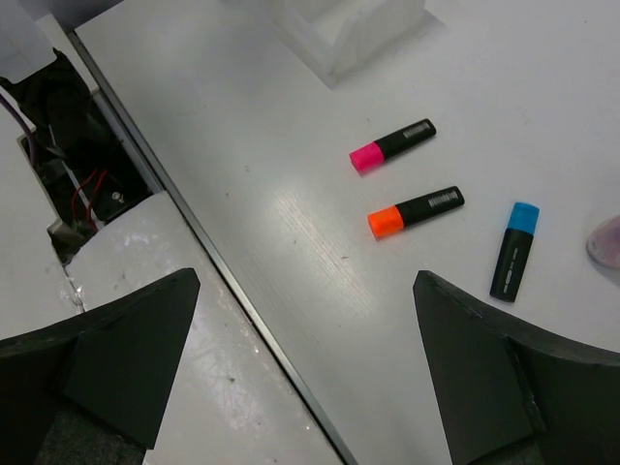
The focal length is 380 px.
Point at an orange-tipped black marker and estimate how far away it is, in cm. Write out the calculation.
Position in the image: (394, 218)
Edge pixels: (371, 228), (460, 193)
Apparent span = sqrt((460 - 371)^2 + (228 - 193)^2) = 96 px
Actual span: about 10.3 cm
Depth = focal length * actual span / apparent span = 380 * 10.3 / 96 = 40.8 cm
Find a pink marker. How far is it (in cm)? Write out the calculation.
Position in the image: (390, 145)
Edge pixels: (353, 164), (432, 125)
Apparent span = sqrt((432 - 353)^2 + (164 - 125)^2) = 88 px
Actual span: about 10.5 cm
Depth = focal length * actual span / apparent span = 380 * 10.5 / 88 = 45.3 cm
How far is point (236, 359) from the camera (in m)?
0.38
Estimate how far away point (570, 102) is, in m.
0.45
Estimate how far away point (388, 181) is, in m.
0.44
